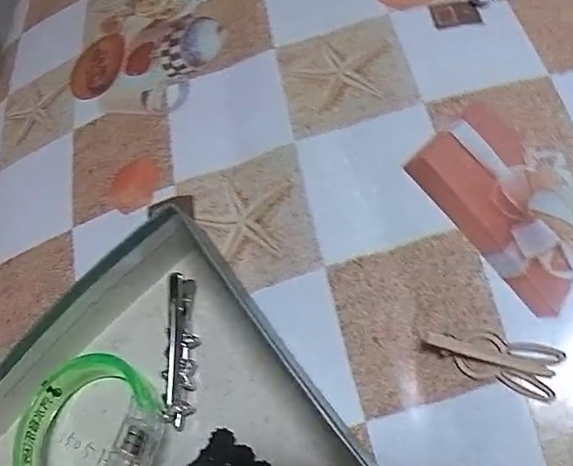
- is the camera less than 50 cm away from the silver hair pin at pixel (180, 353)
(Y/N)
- Y
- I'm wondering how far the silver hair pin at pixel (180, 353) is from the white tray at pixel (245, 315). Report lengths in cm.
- 3.2 cm
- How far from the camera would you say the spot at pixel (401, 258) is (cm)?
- 21.8 cm
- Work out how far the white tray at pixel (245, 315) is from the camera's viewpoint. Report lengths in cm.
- 22.4 cm
